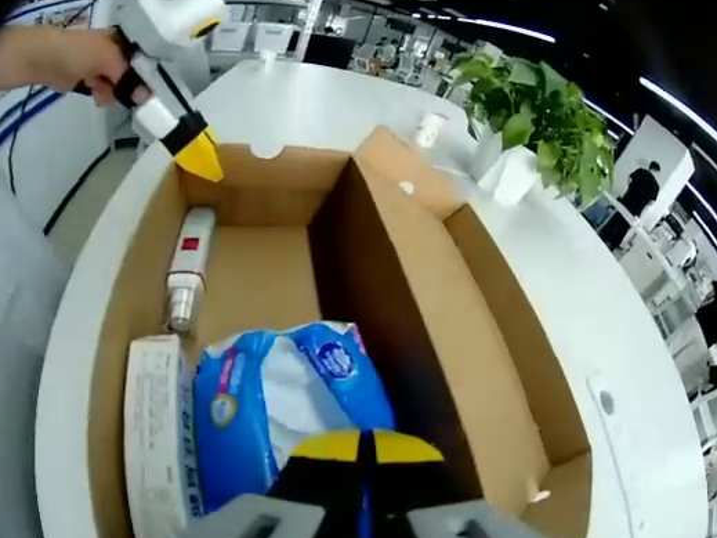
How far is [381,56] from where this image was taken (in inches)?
185.28

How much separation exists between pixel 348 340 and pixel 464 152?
70.9cm

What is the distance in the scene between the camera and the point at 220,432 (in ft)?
0.360

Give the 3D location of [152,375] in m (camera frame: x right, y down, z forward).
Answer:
(-0.097, 0.047, 0.105)

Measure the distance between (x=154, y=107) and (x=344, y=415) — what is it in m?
0.227

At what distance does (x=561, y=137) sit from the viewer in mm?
383

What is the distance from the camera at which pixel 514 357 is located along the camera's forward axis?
231 millimetres

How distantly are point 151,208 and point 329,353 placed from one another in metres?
0.147

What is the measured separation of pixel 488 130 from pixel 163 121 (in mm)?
527

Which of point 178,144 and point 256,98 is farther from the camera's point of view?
point 256,98

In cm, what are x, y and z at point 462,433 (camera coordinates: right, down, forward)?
(4.4, 7.0, 10.5)

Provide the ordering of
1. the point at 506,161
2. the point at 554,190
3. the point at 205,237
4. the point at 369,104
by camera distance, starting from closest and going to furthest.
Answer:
the point at 205,237 < the point at 506,161 < the point at 369,104 < the point at 554,190

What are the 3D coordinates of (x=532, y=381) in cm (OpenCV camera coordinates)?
(15.4, 9.6, 21.0)

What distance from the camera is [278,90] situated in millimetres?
671

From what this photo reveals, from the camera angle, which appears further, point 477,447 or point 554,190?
point 554,190

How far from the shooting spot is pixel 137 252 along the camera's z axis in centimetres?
13.3

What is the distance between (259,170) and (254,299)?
11.0 centimetres

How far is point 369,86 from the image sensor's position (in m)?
1.032

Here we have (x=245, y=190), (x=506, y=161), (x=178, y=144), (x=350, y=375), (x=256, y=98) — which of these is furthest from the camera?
(x=256, y=98)

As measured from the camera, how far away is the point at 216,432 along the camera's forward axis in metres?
0.110

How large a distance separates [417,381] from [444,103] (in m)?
1.584

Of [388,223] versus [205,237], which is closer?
[388,223]

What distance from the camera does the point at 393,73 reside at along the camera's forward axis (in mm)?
4973
